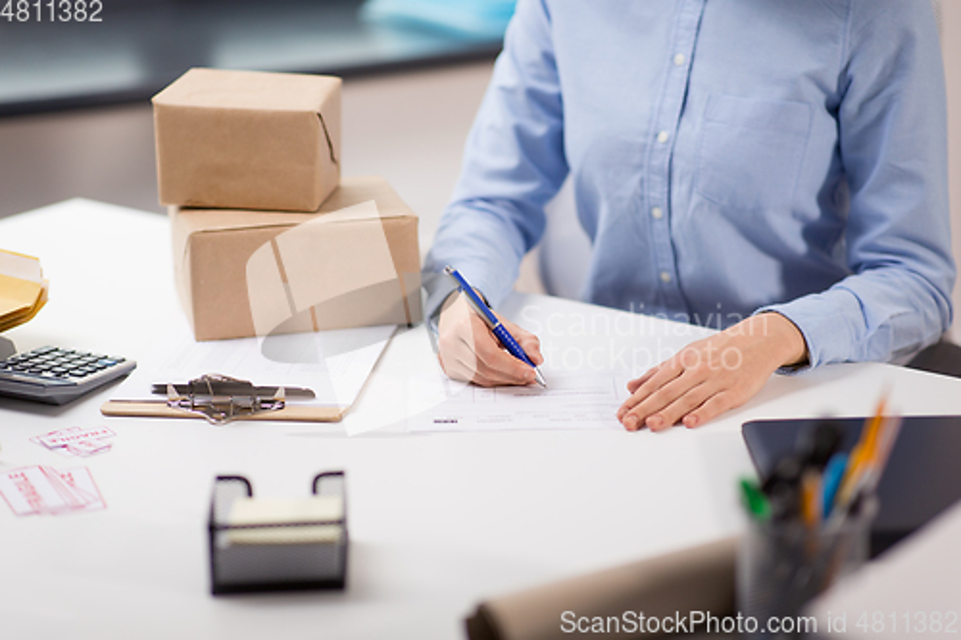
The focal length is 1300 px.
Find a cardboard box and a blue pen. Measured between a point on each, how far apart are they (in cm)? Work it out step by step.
Cardboard box: pixel (300, 266), depth ≈ 123.5 cm
Blue pen: pixel (492, 323), depth ≈ 115.9 cm
Gap across the image ≈ 19.0 cm
Depth gap = 123.5 - 115.9 = 7.6 cm
Total distance = √(gap across the image² + depth gap²) = √(19.0² + 7.6²) = 20.5 cm
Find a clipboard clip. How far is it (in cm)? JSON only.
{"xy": [223, 398], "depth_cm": 110.0}
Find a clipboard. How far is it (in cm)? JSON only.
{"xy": [254, 375], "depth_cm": 116.5}
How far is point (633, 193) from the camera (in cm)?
141.4
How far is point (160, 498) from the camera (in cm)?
98.3
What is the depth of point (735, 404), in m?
1.093
